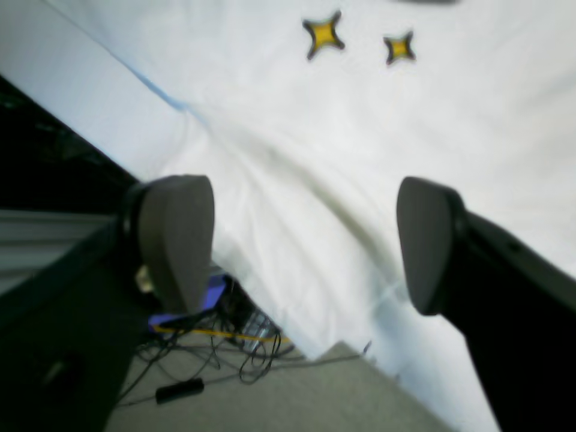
Work out how far pixel x=299, y=300 is from the camera's viewpoint. Answer: approx. 212 mm
Is it pixel x=494, y=47 or pixel x=127, y=347 that's closer to the camera? Answer: pixel x=127, y=347
Compare pixel x=428, y=293 with pixel x=156, y=160: which one is closer to the camera? Answer: pixel x=428, y=293
Distance between pixel x=156, y=160 and pixel x=562, y=98 please Answer: approx. 262 mm
the depth at pixel x=174, y=119? Answer: approx. 251 mm
How far off is pixel x=127, y=347 from pixel x=174, y=119? Answer: approx. 207 mm
What is the distance between the camera and pixel x=562, y=98? Answer: approx. 167 mm
Straight-line distance, pixel x=428, y=293 to pixel x=494, y=47? Answer: approx. 168 mm
